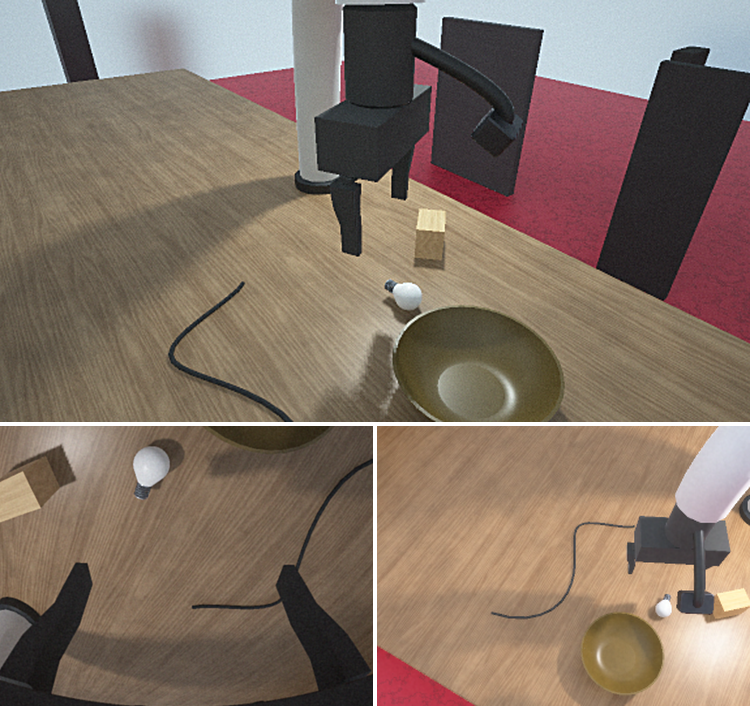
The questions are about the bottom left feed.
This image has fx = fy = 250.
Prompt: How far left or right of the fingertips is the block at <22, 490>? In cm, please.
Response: left by 13.8

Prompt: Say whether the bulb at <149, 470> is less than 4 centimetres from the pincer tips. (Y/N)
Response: N

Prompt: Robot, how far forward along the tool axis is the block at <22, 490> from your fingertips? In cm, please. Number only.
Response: 7.9

